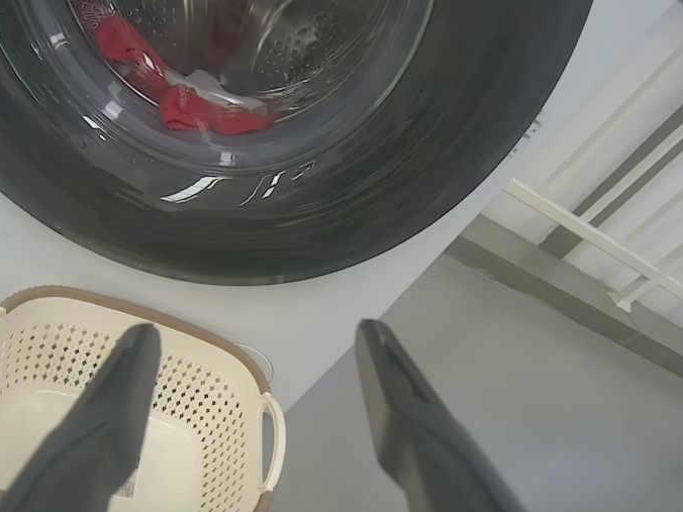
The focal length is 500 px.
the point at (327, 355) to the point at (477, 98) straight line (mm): 333
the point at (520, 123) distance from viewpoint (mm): 376
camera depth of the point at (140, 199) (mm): 387
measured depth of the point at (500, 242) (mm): 1567
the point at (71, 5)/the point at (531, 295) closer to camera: point at (71, 5)
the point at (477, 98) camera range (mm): 365
